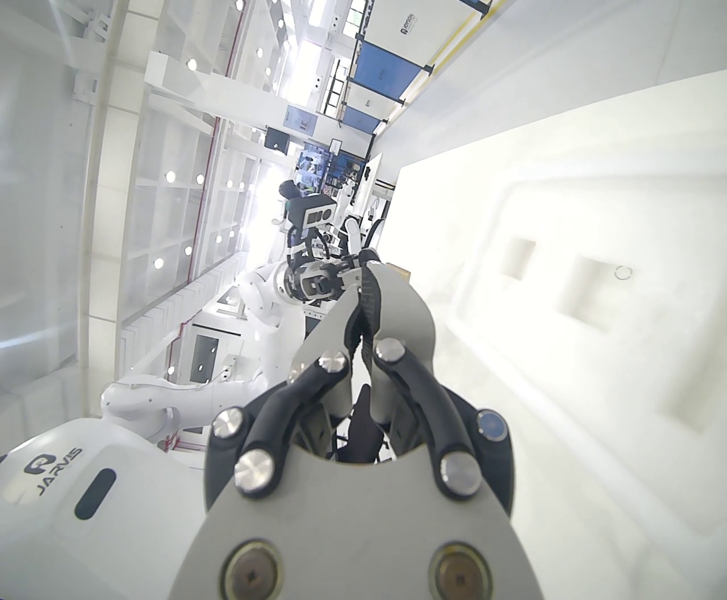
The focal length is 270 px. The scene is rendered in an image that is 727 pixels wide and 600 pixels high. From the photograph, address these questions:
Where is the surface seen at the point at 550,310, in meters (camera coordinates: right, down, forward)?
(0.162, 0.019, 0.233)

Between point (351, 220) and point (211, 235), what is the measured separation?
4.046 metres

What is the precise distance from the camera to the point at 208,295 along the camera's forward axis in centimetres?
554.0

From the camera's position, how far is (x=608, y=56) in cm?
104.4

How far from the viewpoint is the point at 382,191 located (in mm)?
3086

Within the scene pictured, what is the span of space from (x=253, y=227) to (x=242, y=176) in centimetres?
106.6

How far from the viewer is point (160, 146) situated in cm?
356.1

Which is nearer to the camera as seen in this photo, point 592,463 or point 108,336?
point 592,463

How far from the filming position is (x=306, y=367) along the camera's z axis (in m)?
0.085

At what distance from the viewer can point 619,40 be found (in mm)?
998

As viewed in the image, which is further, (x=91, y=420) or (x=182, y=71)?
(x=182, y=71)

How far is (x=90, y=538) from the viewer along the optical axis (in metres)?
0.272

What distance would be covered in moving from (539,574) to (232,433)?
0.301 m

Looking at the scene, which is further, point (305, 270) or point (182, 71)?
point (182, 71)

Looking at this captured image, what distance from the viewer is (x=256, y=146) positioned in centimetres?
521.7

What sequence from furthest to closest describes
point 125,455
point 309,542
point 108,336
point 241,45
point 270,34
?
point 270,34
point 241,45
point 108,336
point 125,455
point 309,542

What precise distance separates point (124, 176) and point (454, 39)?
4.065 metres

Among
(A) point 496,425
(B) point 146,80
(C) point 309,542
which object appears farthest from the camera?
(B) point 146,80

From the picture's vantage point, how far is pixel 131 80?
2.570 m

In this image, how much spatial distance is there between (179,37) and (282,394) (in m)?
4.906

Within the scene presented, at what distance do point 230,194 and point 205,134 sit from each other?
4.281 ft

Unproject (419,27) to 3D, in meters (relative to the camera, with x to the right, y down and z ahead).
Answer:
(0.652, -3.090, 3.045)

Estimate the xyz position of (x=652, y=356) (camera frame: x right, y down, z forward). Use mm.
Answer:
(175, 41, 154)
